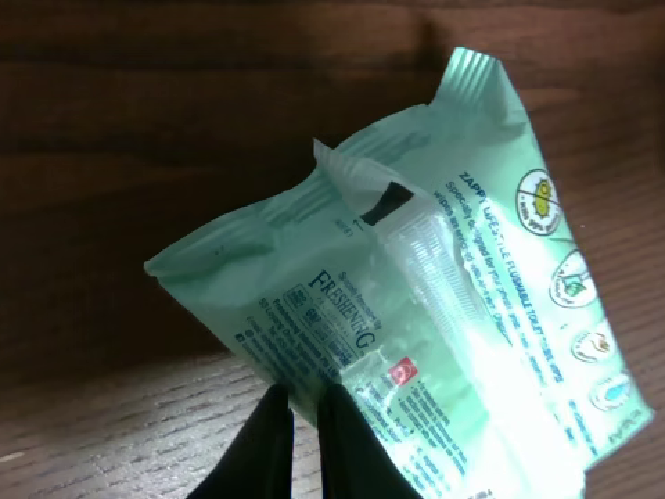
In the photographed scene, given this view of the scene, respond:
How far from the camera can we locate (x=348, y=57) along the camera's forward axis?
0.346 ft

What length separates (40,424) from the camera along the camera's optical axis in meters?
0.094

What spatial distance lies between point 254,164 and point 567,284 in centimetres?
7.1

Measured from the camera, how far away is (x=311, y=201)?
8.8cm

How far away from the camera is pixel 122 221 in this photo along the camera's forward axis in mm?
94

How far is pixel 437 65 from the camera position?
0.113 metres

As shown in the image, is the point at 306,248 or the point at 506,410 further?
the point at 506,410

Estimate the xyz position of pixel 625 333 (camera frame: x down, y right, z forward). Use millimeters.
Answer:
(27, 94, 151)

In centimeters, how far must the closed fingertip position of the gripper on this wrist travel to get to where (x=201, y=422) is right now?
2.8

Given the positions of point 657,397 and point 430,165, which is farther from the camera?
point 657,397

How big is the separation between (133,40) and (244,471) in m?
0.084

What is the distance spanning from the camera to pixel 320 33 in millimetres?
102

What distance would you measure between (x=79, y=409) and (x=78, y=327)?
1.9 centimetres

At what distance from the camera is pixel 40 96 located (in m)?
0.085

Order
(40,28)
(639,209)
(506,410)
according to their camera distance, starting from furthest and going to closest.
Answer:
(639,209) → (506,410) → (40,28)

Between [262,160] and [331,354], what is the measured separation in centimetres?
4.6

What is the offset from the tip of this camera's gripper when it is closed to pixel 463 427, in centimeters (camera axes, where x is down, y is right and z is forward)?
(0.6, 3.7, 0.8)

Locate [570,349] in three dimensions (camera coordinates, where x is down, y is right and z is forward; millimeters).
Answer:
(22, 52, 102)

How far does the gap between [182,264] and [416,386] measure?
0.179ft

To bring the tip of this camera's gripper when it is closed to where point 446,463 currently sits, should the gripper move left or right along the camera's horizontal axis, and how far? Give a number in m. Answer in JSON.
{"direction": "right", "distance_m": 0.034}

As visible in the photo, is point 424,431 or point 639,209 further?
point 639,209

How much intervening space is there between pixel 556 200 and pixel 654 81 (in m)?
0.082

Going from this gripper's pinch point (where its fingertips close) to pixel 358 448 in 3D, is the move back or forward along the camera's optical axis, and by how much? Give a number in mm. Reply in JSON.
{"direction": "back", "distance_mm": 28}

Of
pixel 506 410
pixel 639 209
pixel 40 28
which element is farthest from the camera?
pixel 639 209

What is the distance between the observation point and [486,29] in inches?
4.59

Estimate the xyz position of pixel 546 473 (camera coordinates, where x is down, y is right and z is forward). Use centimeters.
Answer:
(5.6, 5.4, 11.6)

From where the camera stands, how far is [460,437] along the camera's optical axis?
10.4 cm
